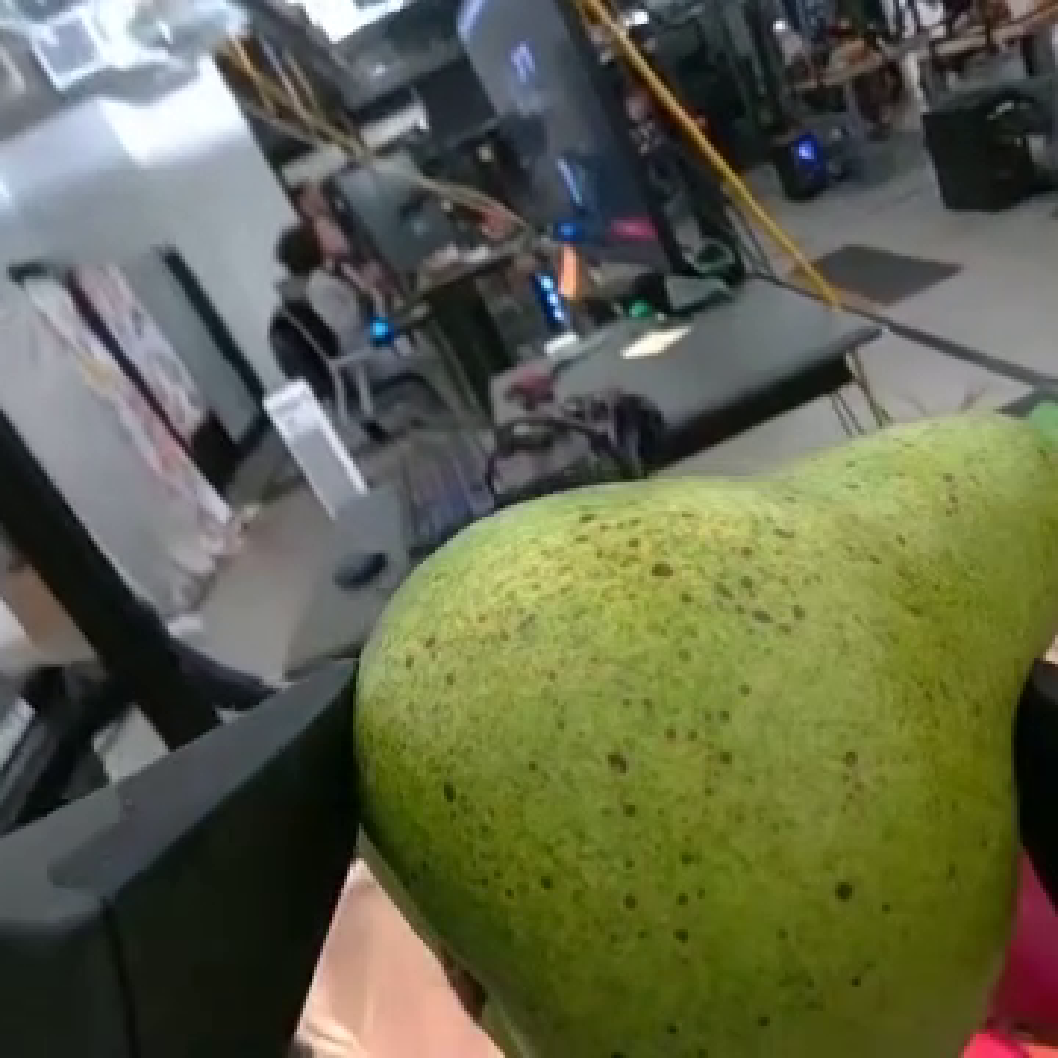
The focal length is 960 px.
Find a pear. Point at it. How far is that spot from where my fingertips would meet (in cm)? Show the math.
Where the fingertips would meet: pixel (696, 697), depth ~ 10.9 cm
Pear: pixel (700, 733), depth ~ 8.0 cm
Ahead = object depth - fingertip depth = 8.0 - 10.9 = -2.9 cm
Right of the fingertips ~ -0.2 cm
Down from the fingertips ~ -0.2 cm
Straight-line distance = sqrt(ahead**2 + right**2 + down**2) = sqrt((-2.9)**2 + (-0.2)**2 + (-0.2)**2) = 2.9 cm
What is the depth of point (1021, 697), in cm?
10.0
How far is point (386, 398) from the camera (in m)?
4.00
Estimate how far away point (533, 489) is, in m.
0.61
